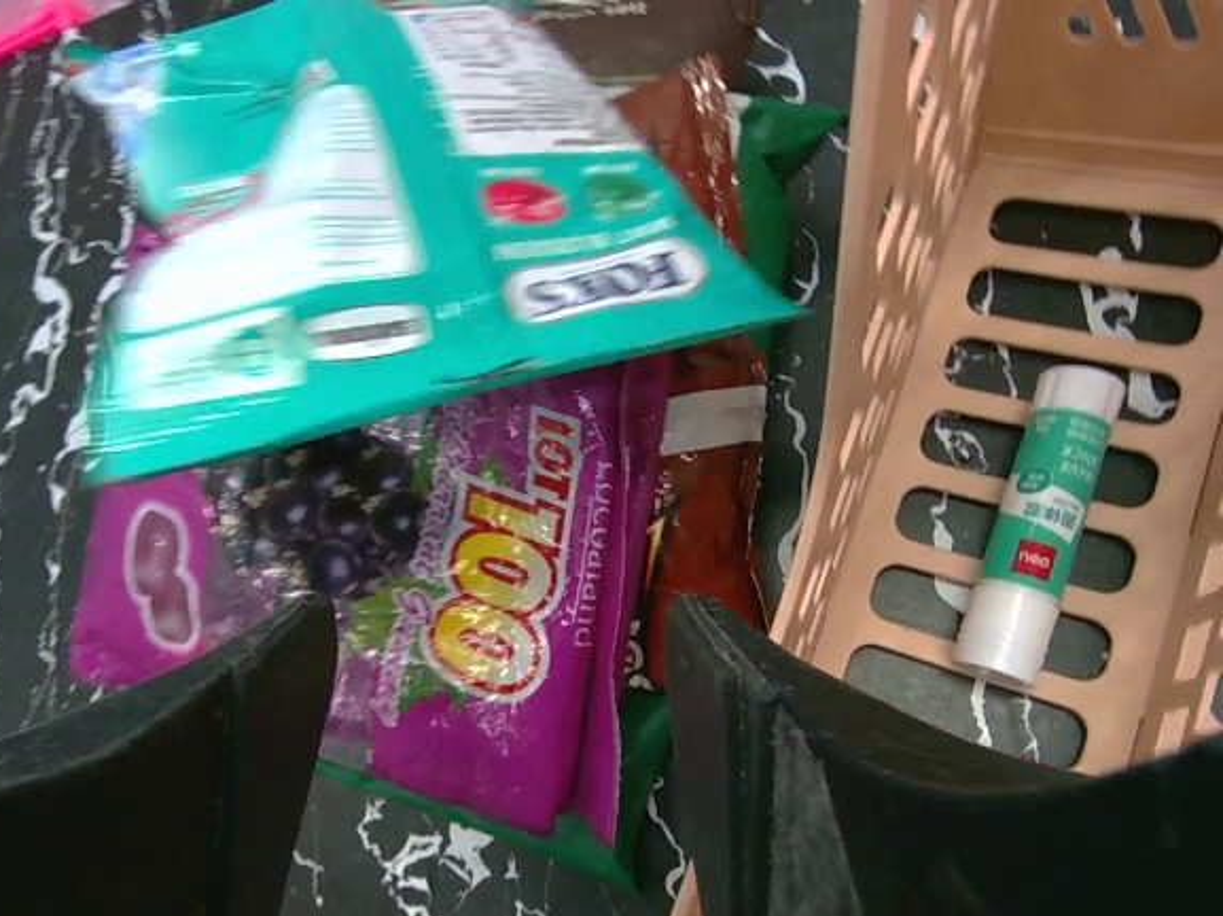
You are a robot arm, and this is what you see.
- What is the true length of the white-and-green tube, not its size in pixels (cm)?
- about 8.2 centimeters
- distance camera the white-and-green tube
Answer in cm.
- about 20.4 centimeters
